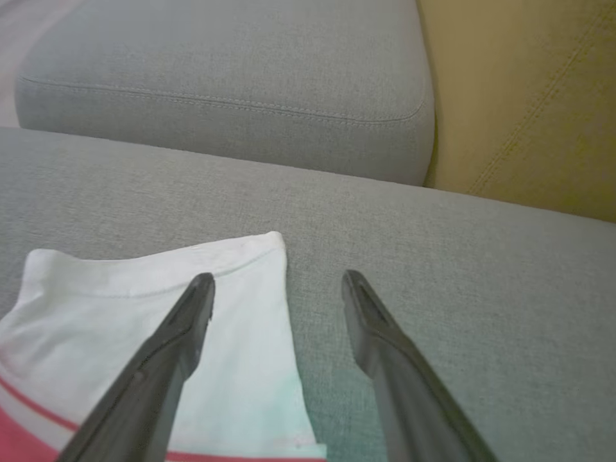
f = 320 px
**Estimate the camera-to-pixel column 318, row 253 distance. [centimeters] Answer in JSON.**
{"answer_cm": 19.5}

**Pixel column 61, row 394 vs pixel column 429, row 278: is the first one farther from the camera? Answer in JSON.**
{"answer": false}

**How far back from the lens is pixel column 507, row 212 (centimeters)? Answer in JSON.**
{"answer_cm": 25.5}

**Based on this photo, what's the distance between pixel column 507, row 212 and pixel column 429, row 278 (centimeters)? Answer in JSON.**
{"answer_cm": 10.7}

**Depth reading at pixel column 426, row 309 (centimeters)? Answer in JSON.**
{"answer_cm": 17.8}

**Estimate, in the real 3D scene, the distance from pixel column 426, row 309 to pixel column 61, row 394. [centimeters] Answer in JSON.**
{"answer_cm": 17.7}

